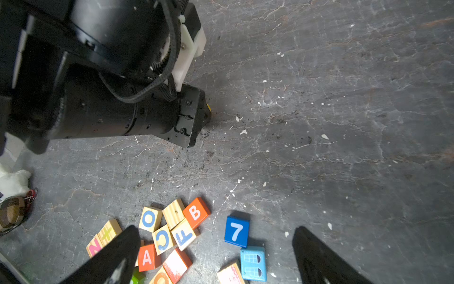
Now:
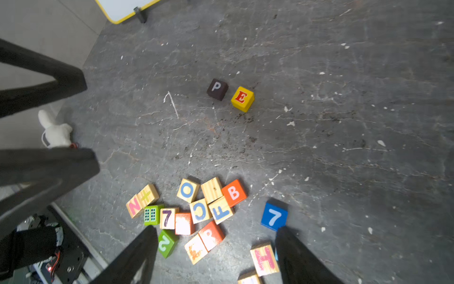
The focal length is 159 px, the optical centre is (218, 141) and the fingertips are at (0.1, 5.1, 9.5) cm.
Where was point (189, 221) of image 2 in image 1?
[153, 254]
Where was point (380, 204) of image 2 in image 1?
[334, 197]
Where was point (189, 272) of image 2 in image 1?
out of view
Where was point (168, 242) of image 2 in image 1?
[132, 283]
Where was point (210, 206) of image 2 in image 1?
[173, 232]
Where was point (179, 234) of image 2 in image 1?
[143, 270]
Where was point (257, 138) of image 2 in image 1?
[215, 152]
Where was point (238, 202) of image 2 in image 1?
[201, 222]
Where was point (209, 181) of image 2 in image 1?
[170, 204]
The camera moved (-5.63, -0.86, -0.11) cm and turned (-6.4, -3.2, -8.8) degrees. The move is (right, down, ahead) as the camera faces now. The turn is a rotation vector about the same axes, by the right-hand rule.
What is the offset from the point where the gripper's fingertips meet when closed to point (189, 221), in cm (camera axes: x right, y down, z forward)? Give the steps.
Same point in image 1: (153, 254)
Lens distortion: small
Without the rotation = (153, 254) rotated by (6.4, 3.2, 8.8) degrees = (153, 218)
Parallax in x = 153 − 189 = -36 px
Pixels from centre = 153 − 218 = -65 px
Depth = (focal length × move right − pixels from centre × move ahead) ÷ parallax = (159 × (-5.63) − (-65) × (-0.11)) ÷ (-36) = (-895.17 − 7.15) ÷ (-36) = -902.32 ÷ (-36) = 25.1 cm
Right of the camera ≈ -4.6 cm
Down from the camera ≈ 11.8 cm
From the fingertips = (right, down, depth) − fingertips = (-4.6, 11.8, 25.1) − (0.1, 5.1, 9.5) = (-4.7, 6.7, 15.6) cm
If I closed now, would that point be between the fingertips? no
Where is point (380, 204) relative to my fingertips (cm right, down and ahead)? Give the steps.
Same point in image 1: (334, 197)
Lens distortion: small
Without the rotation = (334, 197) rotated by (6.4, 3.2, 8.8) degrees = (334, 197)
Parallax in x = 334 − 380 = -46 px
Pixels from centre = 334 − 218 = 116 px
Depth = (focal length × move right − pixels from centre × move ahead) ÷ parallax = (159 × (-5.63) − 116 × (-0.11)) ÷ (-46) = (-895.17 − (-12.76)) ÷ (-46) = -882.41 ÷ (-46) = 19.2 cm
Right of the camera ≈ 19.6 cm
Down from the camera ≈ 7.0 cm
From the fingertips = (right, down, depth) − fingertips = (19.6, 7.0, 19.2) − (0.1, 5.1, 9.5) = (19.5, 1.9, 9.7) cm
If I closed now, would that point be between the fingertips? no
